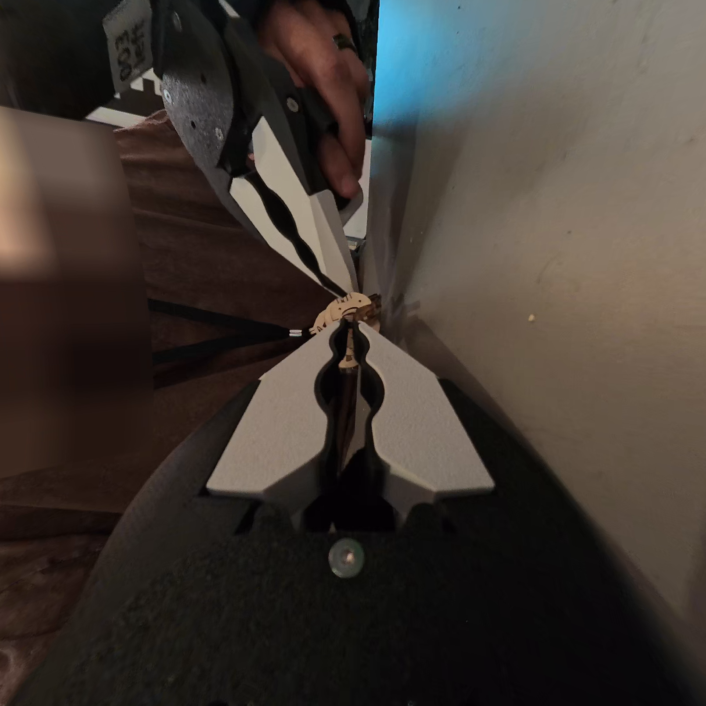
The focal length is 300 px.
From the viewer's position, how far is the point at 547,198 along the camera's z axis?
78mm

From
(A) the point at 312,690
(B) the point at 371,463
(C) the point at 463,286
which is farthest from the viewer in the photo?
(C) the point at 463,286

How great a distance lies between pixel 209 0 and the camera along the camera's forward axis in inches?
5.10

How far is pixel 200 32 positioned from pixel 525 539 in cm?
21.5

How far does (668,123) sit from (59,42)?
0.187m

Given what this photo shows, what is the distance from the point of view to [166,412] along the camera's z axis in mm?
325

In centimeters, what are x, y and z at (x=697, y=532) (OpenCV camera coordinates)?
(5.2, 2.7, 4.5)

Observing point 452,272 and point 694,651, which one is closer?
point 694,651

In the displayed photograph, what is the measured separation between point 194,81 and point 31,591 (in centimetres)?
39.5

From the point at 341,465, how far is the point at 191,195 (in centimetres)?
36.2

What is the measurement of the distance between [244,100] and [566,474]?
0.195 meters

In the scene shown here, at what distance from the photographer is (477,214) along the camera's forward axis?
0.108 m

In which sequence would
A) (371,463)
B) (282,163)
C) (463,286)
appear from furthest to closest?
(282,163)
(463,286)
(371,463)

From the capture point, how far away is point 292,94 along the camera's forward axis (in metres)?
0.138

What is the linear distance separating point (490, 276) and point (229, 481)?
97 mm

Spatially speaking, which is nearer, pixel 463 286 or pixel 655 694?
pixel 655 694

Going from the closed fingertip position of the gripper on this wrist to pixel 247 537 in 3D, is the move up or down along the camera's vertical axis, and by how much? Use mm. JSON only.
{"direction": "down", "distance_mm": 48}

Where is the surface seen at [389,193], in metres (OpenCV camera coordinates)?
(0.028, -0.122, 0.227)

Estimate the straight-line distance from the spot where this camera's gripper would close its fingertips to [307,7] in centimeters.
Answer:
17.1

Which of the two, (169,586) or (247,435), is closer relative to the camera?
(169,586)

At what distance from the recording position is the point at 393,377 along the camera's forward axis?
96mm

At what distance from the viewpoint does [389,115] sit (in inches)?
9.71

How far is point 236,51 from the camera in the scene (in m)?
0.131

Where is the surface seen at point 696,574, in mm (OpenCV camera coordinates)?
(52, 33, 45)

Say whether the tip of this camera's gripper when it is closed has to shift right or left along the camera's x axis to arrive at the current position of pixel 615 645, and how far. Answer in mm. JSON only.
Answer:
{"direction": "right", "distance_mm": 39}

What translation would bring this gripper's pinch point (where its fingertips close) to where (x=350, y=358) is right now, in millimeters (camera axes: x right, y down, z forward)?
(-1, 18, 5)

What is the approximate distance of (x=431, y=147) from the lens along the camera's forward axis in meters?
0.155
